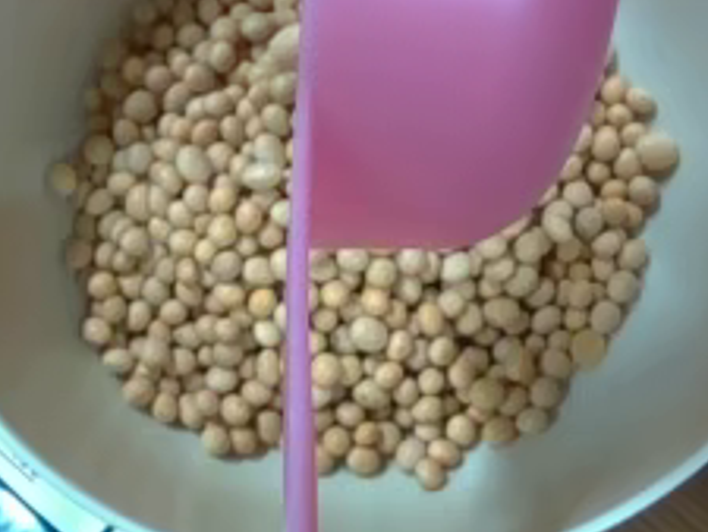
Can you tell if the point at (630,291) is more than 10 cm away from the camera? yes
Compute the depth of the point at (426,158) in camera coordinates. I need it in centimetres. ~10.9 cm
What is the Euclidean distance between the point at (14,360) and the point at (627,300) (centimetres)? ~12.7 cm
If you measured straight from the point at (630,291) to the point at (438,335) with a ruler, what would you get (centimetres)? ~4.3 cm
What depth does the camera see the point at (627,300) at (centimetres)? ~22.2 cm
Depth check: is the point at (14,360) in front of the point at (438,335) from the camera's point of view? yes
